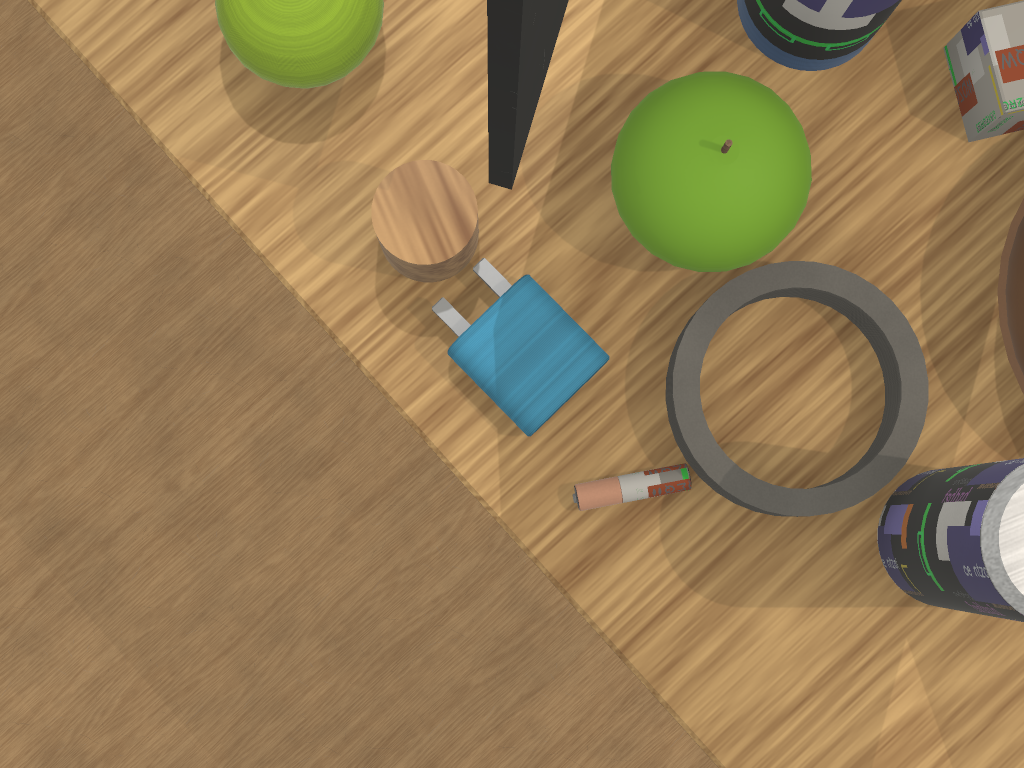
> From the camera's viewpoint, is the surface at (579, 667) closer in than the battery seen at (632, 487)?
no
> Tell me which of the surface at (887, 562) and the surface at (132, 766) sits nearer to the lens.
the surface at (887, 562)
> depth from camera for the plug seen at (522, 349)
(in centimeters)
roughly 57.7 cm
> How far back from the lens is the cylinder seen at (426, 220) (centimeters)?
roughly 56.3 cm
